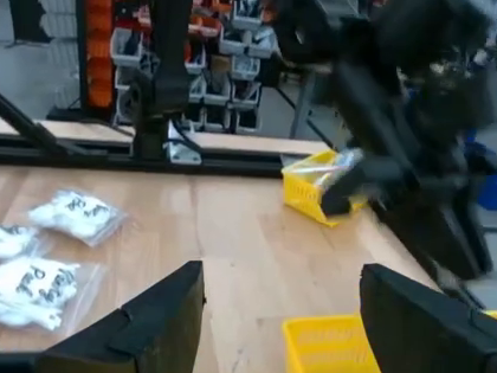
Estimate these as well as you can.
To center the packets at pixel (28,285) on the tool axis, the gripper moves 21.2 centimetres to the left and 13.8 centimetres down.
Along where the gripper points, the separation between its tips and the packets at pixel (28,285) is 21.4 centimetres.
